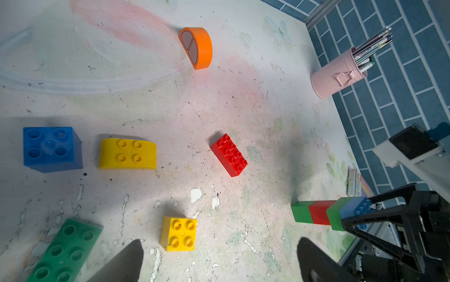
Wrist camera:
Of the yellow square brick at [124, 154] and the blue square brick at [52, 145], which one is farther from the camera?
The yellow square brick.
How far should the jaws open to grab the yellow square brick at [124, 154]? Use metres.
0.033 metres.
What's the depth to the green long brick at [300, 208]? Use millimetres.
315 millimetres.
